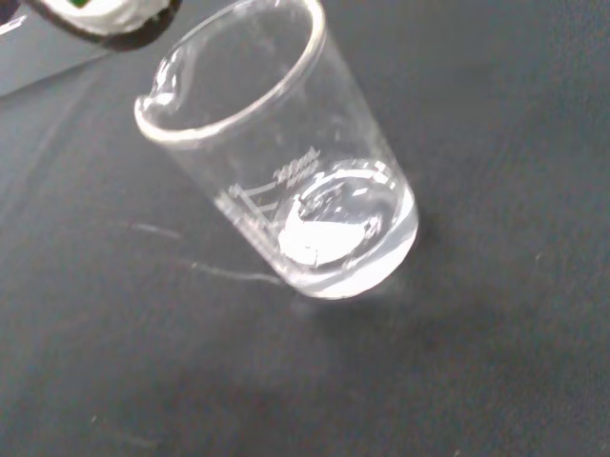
the point at (154, 119) range from camera ... 7.8 inches
the point at (532, 427) range from camera ... 6.9 inches
the point at (396, 184) range from camera ... 8.8 inches
